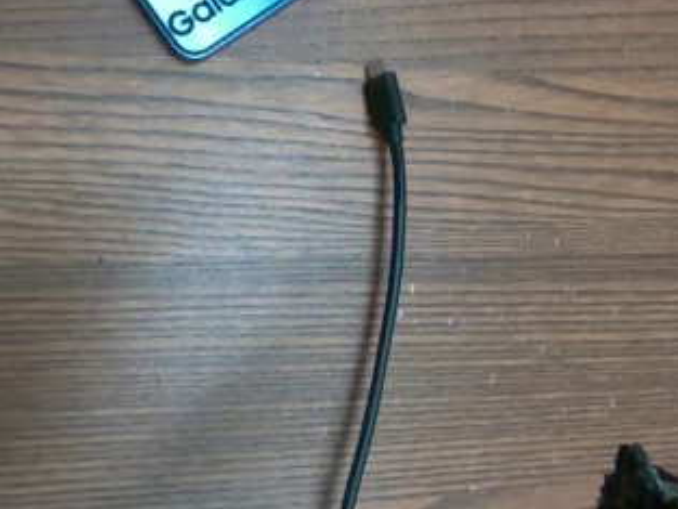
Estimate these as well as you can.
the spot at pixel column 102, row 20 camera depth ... 9 in
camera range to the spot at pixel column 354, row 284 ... 10 in
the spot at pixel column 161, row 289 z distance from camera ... 10 in
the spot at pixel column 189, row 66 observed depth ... 10 in
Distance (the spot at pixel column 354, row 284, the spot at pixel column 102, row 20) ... 5 in
